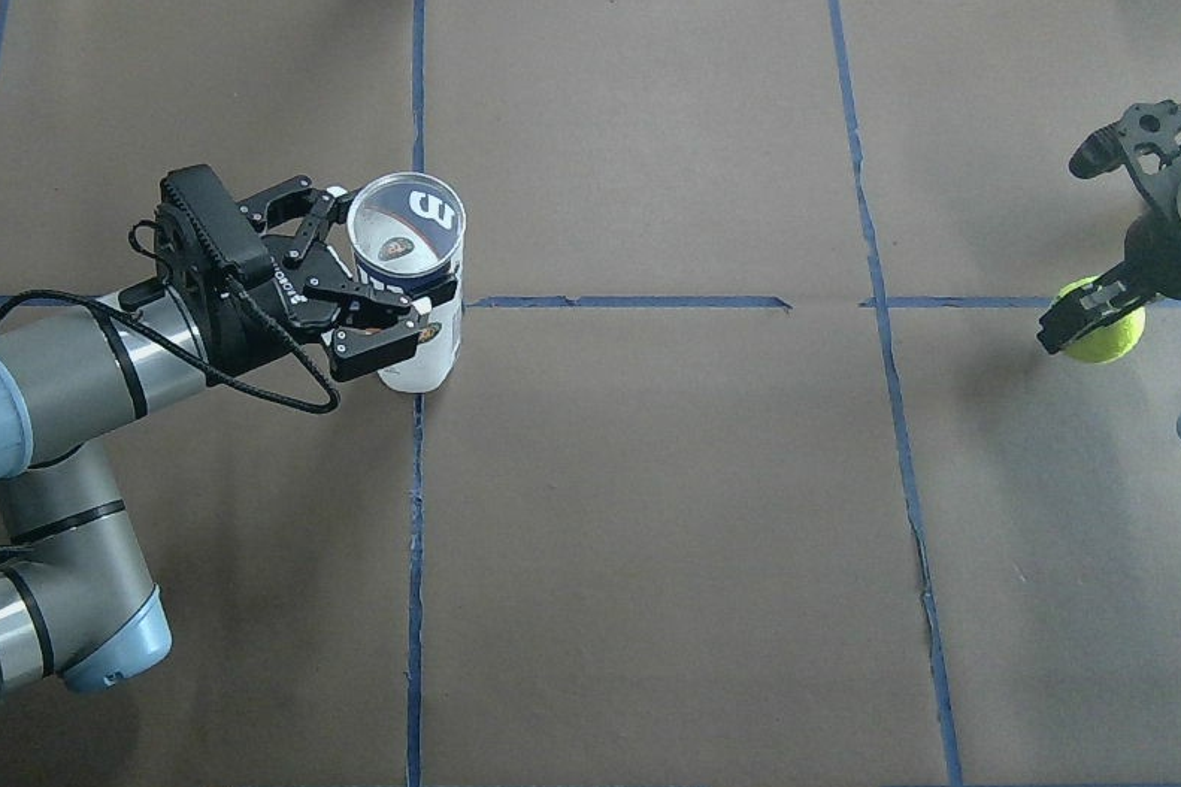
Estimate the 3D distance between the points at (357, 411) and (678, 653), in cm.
31.7
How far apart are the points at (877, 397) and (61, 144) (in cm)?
74.6
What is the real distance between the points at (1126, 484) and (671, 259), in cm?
40.8
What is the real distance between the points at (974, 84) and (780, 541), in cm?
49.9
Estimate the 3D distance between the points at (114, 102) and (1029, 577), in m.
0.885
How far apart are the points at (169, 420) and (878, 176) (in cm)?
66.0
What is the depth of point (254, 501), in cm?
83.5
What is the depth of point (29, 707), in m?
0.773
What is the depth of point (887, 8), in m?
1.017
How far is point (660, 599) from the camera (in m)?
0.810
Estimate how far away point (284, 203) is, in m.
0.707
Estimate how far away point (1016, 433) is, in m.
0.857
